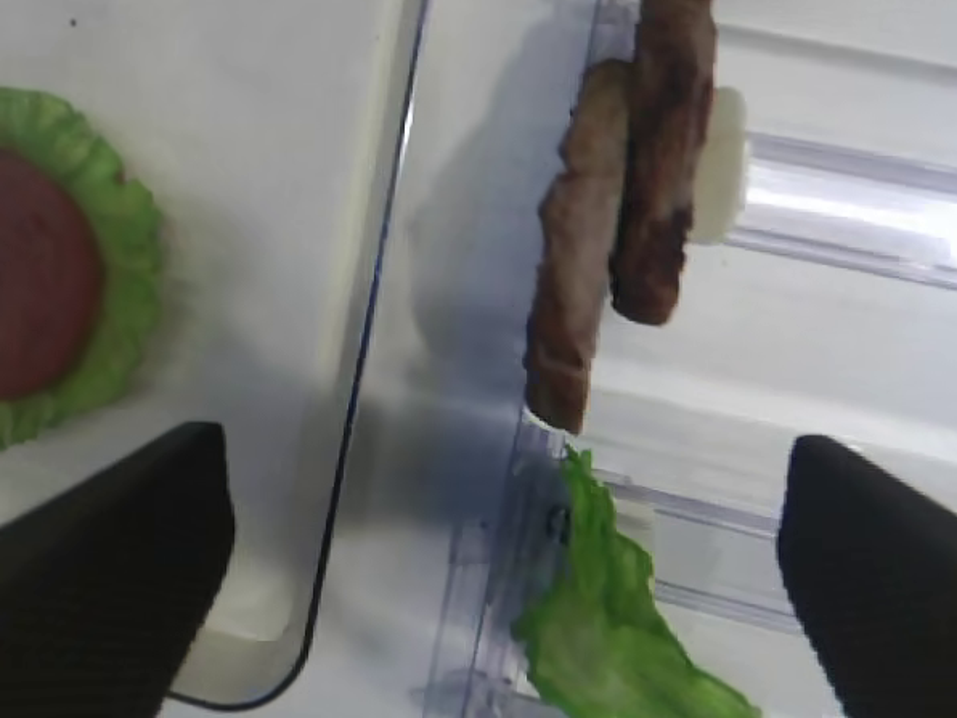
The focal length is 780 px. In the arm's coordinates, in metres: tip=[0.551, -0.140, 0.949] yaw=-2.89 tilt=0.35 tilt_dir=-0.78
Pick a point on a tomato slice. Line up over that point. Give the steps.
Tomato slice: at (40, 267)
Where the gripper would land: (557, 403)
Error right in the picture ~ -0.164 m
Error up in the picture ~ 0.027 m
Picture right, in the arm's axes = (cos(yaw), sin(yaw)) = (cos(-2.89), sin(-2.89)) = (-0.969, -0.249)
Picture up, in the arm's axes = (-sin(yaw), cos(yaw)) = (0.249, -0.969)
Move = error right * picture right + error up * picture up = -0.164 * (-0.969, -0.249) + 0.027 * (0.249, -0.969) = (0.166, 0.015) m
Goal = tip + move = (0.551, -0.140) + (0.166, 0.015) = (0.717, -0.125) m
Distance to move = sqrt(0.166**2 + 0.015**2) = 0.167 m
Lined up before the move (within 0.02 m)? 0.167 >= 0.02, so no
